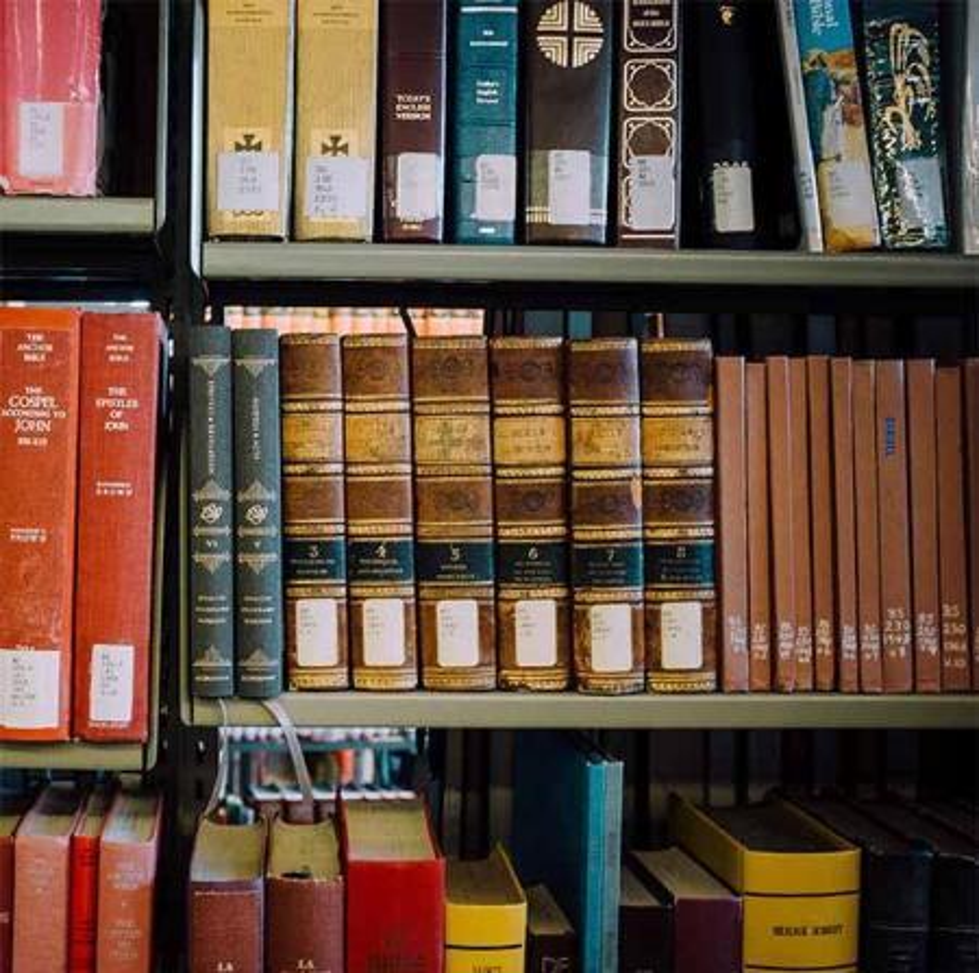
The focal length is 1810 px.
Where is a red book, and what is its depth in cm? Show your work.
Location: (114, 523)
Edge pixels: (109, 736), (122, 314)
Apparent size = √((122 − 109)² + (736 − 314)²) = 422 px
True size ≈ 24.6 cm
Depth = focal length × true size ÷ apparent size = 1810 × 24.6 ÷ 422 = 105.5 cm
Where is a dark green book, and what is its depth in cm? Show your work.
Location: (209, 514)
Edge pixels: (209, 327), (214, 693)
Apparent size = √((214 − 209)² + (693 − 327)²) = 366 px
True size ≈ 21.5 cm
Depth = focal length × true size ÷ apparent size = 1810 × 21.5 ÷ 366 = 106.3 cm
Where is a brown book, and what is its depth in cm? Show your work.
Location: (679, 516)
Edge pixels: (675, 342), (684, 691)
Apparent size = √((684 − 675)² + (691 − 342)²) = 349 px
True size ≈ 21.1 cm
Depth = focal length × true size ÷ apparent size = 1810 × 21.1 ÷ 349 = 109.4 cm
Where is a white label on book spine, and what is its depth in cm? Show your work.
Location: (112, 684)
Edge pixels: (109, 721), (114, 645)
Apparent size = √((114 − 109)² + (721 − 645)²) = 76 px
True size ≈ 4.4 cm
Depth = focal length × true size ÷ apparent size = 1810 × 4.4 ÷ 76 = 104.8 cm
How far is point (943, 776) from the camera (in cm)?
131.1
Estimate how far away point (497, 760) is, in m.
1.305
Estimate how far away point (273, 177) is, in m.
1.075
